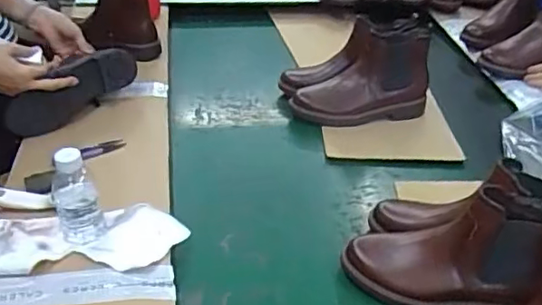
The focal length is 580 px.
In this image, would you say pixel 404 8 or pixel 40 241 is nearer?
pixel 40 241

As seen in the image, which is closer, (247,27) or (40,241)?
(40,241)

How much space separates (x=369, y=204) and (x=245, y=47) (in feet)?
2.28

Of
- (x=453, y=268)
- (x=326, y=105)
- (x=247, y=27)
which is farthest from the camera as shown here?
(x=247, y=27)

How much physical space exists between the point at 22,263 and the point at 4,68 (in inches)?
13.33

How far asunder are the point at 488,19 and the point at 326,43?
1.289 feet

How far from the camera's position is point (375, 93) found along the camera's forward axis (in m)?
1.08

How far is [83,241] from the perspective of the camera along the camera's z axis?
2.533 ft

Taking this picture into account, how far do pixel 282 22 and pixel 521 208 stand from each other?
918 mm

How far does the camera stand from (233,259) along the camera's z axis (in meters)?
0.81

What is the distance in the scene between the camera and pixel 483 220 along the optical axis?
67.8 cm

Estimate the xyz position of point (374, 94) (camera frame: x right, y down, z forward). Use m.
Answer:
(0.195, -0.108, 1.084)

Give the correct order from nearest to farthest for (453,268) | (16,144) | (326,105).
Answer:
(453,268)
(16,144)
(326,105)

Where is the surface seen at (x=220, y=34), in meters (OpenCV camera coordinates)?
(-0.127, -0.299, 1.459)

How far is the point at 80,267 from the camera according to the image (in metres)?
0.74

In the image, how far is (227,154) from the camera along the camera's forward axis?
102.4 centimetres

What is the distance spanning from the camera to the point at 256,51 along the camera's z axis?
4.830ft

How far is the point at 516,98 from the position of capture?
120.5 cm

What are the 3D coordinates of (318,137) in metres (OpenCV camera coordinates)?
(0.089, -0.028, 1.076)

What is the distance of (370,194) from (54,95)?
0.56 m

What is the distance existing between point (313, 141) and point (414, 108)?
21.3 cm

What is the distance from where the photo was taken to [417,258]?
0.75 metres
